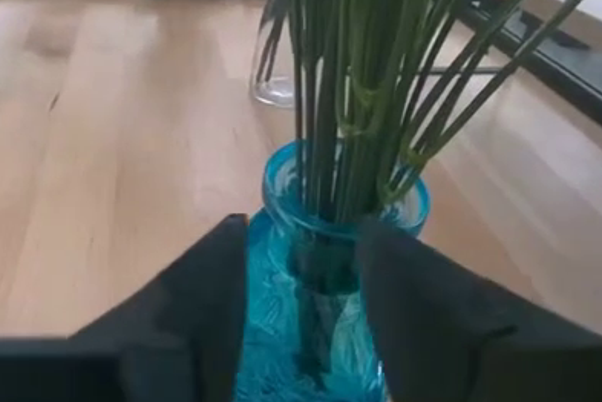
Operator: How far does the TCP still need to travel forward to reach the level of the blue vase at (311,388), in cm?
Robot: 0.9 centimetres
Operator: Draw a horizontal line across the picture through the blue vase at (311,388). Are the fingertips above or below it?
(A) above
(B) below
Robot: (A)
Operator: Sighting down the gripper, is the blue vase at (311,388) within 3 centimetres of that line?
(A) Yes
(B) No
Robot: (B)
